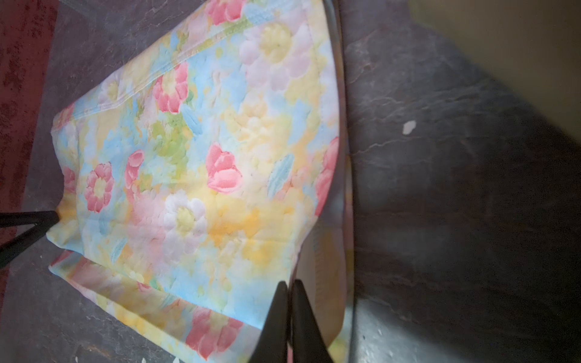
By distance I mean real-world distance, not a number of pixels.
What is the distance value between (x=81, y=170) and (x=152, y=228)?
153 millimetres

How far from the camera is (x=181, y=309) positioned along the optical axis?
15.5cm

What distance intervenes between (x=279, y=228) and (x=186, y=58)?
0.144 metres

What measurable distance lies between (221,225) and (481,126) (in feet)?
0.509

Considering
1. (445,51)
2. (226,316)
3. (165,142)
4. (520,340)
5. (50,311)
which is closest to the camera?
(520,340)

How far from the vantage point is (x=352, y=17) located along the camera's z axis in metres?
0.129

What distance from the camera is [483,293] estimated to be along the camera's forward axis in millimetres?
90

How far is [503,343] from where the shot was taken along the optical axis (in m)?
0.086

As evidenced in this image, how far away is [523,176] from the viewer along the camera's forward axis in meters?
0.088

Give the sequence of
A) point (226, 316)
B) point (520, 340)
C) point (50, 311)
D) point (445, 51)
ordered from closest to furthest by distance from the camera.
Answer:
1. point (520, 340)
2. point (445, 51)
3. point (226, 316)
4. point (50, 311)

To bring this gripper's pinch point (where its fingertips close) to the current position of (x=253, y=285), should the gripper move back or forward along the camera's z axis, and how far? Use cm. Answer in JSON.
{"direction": "forward", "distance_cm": 3.0}

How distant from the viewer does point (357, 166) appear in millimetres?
120

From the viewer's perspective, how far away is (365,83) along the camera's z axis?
0.399 feet

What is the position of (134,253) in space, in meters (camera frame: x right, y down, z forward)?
(-0.134, 0.064, 0.179)

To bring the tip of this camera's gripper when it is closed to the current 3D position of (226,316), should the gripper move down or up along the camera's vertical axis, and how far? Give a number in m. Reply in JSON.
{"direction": "down", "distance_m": 0.038}

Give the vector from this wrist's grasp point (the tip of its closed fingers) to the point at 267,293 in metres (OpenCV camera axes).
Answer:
(-0.010, 0.014, 0.025)

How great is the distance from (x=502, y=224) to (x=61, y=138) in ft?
1.468

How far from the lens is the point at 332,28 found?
0.401 ft

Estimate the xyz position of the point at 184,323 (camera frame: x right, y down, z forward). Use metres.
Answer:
(-0.074, 0.099, 0.147)

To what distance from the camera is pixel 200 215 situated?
15.2cm

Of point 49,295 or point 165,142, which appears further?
point 49,295

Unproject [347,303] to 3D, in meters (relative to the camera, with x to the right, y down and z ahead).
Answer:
(0.033, 0.066, 0.113)

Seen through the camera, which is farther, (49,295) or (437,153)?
(49,295)

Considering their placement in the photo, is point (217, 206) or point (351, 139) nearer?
point (351, 139)

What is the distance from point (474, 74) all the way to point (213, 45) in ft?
0.523

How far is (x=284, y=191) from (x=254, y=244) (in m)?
0.037

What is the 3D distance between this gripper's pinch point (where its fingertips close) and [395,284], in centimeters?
5.8
